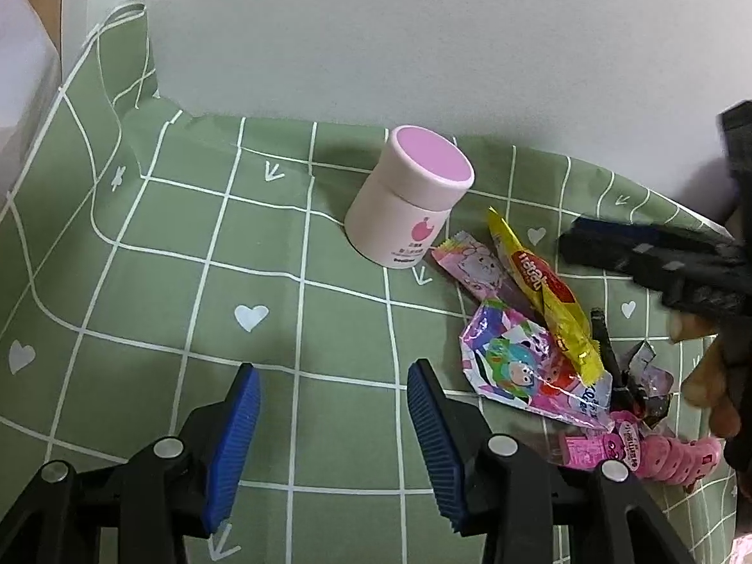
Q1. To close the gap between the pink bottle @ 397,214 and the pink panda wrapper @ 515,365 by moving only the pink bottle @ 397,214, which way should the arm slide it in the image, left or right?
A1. right

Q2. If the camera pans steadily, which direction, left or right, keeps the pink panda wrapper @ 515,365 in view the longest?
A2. right

